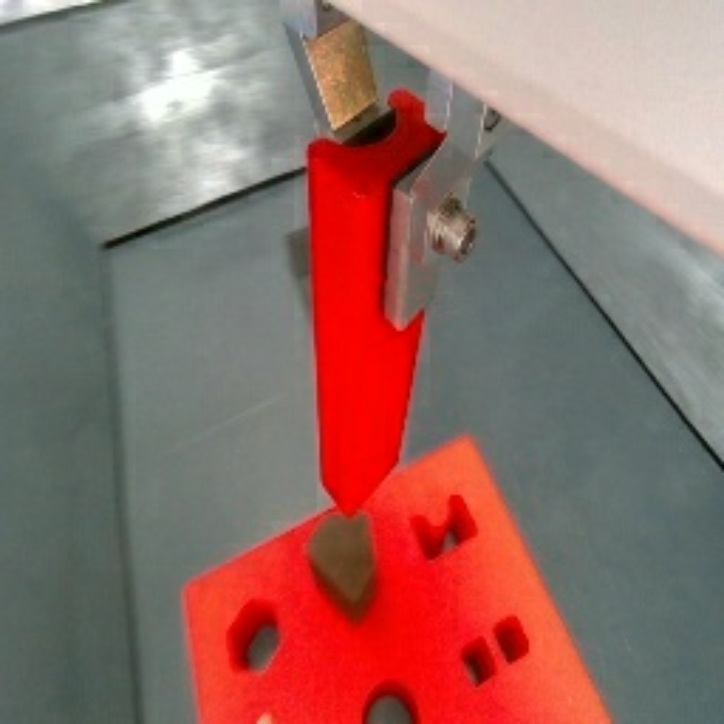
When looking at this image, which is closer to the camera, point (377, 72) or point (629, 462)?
point (629, 462)

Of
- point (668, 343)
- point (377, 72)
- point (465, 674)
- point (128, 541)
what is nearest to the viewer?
point (465, 674)

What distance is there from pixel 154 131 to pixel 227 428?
31.7 cm

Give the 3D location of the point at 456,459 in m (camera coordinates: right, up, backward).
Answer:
(0.080, -0.055, -0.344)

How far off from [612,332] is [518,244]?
0.128m

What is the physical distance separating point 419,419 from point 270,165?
337mm

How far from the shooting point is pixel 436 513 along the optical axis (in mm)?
325

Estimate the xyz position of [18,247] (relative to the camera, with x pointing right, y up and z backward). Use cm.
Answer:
(-33.7, 8.9, -44.1)

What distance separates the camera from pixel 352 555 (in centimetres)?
26.3

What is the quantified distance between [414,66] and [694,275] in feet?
1.349

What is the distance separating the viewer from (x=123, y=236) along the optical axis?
546mm

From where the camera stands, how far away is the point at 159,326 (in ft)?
1.591

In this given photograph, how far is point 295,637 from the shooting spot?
0.948ft

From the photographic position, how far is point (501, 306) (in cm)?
48.0

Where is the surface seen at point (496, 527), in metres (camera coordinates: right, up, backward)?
(0.103, -0.088, -0.319)

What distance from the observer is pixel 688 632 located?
32.8cm

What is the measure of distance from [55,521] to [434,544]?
29.0cm

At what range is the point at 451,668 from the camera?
0.278 m

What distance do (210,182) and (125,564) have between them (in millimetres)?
363

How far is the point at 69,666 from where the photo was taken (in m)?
0.295

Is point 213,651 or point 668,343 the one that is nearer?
point 213,651

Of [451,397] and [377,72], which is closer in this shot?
[451,397]

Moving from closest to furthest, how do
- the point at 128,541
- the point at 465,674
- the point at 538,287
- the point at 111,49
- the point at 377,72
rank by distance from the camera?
1. the point at 465,674
2. the point at 128,541
3. the point at 538,287
4. the point at 111,49
5. the point at 377,72
